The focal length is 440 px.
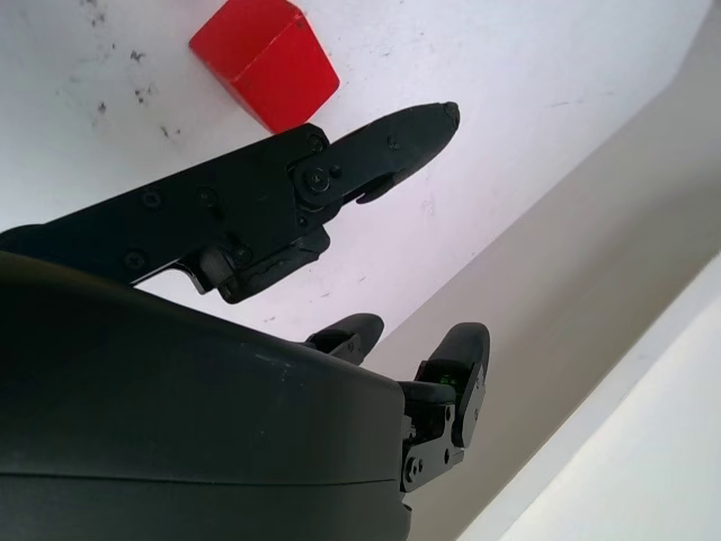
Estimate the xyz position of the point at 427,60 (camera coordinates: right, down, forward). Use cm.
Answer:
(4.4, -16.2, 33.7)

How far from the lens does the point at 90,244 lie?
0.068 m

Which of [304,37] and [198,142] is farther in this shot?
[198,142]

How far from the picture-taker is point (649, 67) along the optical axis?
638 millimetres

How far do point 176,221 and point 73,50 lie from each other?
174 mm

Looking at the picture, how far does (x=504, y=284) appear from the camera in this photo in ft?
2.265

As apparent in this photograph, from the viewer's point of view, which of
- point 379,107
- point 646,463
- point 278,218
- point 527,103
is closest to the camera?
point 278,218

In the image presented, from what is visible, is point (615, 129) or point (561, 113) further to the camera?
point (615, 129)

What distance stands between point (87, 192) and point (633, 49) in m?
0.640

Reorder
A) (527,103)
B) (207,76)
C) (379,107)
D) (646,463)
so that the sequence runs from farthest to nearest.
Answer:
(646,463) → (527,103) → (379,107) → (207,76)

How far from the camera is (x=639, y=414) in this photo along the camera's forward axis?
2.206 ft

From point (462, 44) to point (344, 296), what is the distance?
27.4 centimetres

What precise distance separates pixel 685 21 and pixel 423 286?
20.49 inches

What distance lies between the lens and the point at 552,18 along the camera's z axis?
41.0cm

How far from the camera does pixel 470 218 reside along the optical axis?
57.4 cm

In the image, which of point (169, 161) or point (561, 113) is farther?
point (561, 113)

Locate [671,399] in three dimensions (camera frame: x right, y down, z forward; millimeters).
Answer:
(466, 197, 677)

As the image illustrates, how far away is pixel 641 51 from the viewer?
58.5 cm

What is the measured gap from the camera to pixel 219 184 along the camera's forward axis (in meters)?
0.081

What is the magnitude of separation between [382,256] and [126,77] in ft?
1.052

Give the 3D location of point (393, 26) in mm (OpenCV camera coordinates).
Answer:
(16, -165, 296)

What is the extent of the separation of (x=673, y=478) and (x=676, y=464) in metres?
0.021

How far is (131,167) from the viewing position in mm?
240
